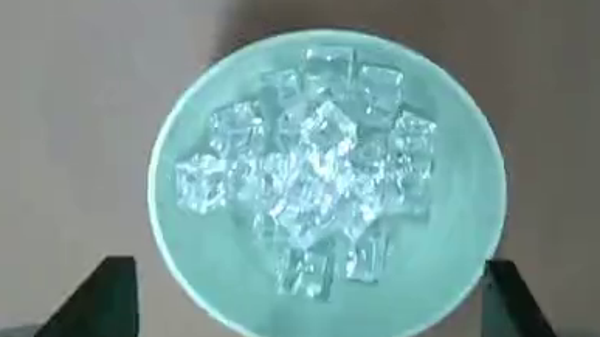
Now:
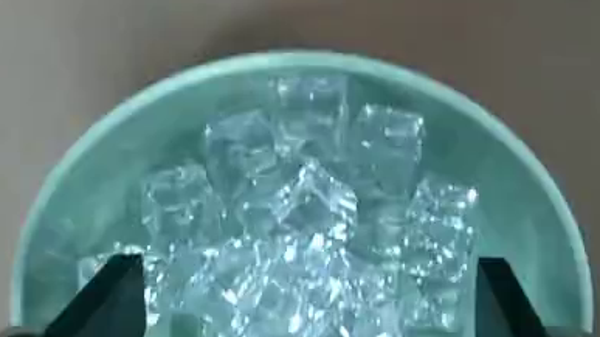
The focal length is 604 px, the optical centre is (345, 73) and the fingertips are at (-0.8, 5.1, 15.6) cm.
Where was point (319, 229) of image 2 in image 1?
[331, 144]
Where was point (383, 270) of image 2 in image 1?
[376, 177]
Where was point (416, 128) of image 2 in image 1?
[397, 80]
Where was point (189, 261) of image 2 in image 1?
[249, 171]
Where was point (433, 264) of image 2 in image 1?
[407, 173]
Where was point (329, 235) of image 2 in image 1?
[338, 147]
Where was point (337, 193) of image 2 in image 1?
[344, 124]
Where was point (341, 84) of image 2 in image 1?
[349, 51]
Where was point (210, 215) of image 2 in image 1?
[263, 140]
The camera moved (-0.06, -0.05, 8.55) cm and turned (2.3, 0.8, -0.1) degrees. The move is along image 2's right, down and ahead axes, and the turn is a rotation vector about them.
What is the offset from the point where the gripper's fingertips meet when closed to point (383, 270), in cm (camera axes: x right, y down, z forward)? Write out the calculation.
In image 1: (376, 177)
Lens distortion: small
Corrected for the turn = (376, 177) rotated by (-2.3, -0.8, 0.1) degrees = (368, 202)
Parallax in y = 202 − 270 = -68 px
Pixels from centre = 202 − 73 = 129 px
Depth = (focal length × move down − pixels from centre × move ahead) / parallax = (604 × (-0.05) − 129 × 8.55) / (-68) = (-30.2 − 1102.95) / (-68) = -1133.15 / (-68) = 16.7 cm
Right of the camera = (x − centre x) × depth / focal length = (383 − 345) × 16.7 / 604 = 1.1 cm
Down from the camera = (y − centre y) × depth / focal length = (270 − 73) × 16.7 / 604 = 5.4 cm
From the fingertips = (right, down, depth) − fingertips = (1.1, 5.4, 16.7) − (-0.8, 5.1, 15.6) = (1.9, 0.3, 1.1) cm
Is that point where the fingertips would close? maybe
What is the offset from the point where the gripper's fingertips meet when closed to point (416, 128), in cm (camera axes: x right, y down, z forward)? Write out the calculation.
In image 1: (397, 80)
Lens distortion: small
Corrected for the turn = (397, 80) rotated by (-2.3, -0.8, 0.1) degrees = (389, 104)
Parallax in x = 389 − 416 = -27 px
Pixels from centre = 389 − 345 = 44 px
Depth = (focal length × move right − pixels from centre × move ahead) / parallax = (604 × (-0.06) − 44 × 8.55) / (-27) = (-36.24 − 376.2) / (-27) = -412.44 / (-27) = 15.3 cm
Right of the camera = (x − centre x) × depth / focal length = (416 − 345) × 15.3 / 604 = 1.8 cm
Down from the camera = (y − centre y) × depth / focal length = (128 − 73) × 15.3 / 604 = 1.4 cm
From the fingertips = (right, down, depth) − fingertips = (1.8, 1.4, 15.3) − (-0.8, 5.1, 15.6) = (2.6, -3.7, -0.3) cm
Is that point where the fingertips would close? no
